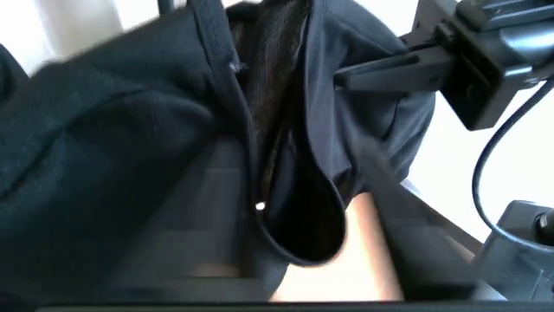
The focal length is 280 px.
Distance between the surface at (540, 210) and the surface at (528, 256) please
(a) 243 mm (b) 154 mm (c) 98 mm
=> c
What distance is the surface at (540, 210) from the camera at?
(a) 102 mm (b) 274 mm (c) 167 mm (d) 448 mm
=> d
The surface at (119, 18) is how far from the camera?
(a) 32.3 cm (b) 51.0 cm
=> b
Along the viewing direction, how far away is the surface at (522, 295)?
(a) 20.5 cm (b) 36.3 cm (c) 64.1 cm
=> b
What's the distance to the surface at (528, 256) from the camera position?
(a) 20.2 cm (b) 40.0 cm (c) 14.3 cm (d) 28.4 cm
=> b
